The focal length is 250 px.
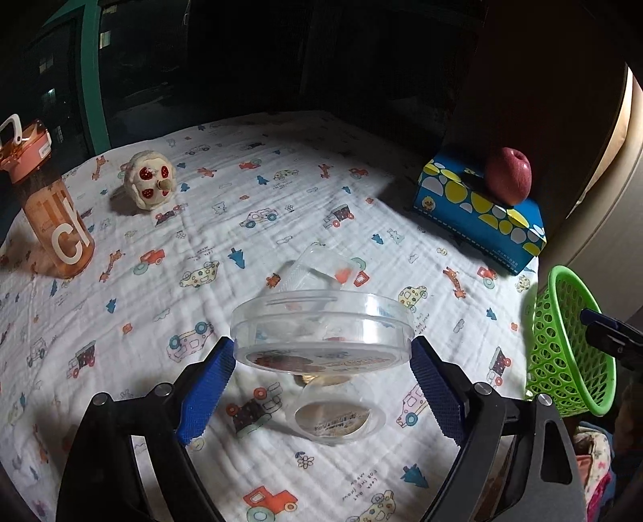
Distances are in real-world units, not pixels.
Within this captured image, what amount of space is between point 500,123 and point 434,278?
344 mm

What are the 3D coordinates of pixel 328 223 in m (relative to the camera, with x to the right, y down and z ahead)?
(0.010, -0.067, 0.326)

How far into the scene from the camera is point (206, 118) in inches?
18.52

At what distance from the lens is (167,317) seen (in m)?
0.209

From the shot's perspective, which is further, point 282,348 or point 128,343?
point 128,343

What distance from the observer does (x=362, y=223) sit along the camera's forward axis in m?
0.336

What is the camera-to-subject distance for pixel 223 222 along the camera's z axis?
0.987 ft

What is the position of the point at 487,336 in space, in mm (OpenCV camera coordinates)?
(198, 75, 239)

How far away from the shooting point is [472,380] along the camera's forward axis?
0.204 metres

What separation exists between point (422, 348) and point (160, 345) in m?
0.218

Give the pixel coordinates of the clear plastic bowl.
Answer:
(322, 341)

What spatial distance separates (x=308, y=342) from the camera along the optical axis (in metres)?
0.081

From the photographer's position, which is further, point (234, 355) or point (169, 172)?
point (169, 172)

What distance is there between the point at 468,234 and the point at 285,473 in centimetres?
38.7

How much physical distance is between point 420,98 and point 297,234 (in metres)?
0.515

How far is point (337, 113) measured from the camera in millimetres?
663

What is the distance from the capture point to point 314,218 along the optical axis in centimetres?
32.8

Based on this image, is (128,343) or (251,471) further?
(128,343)
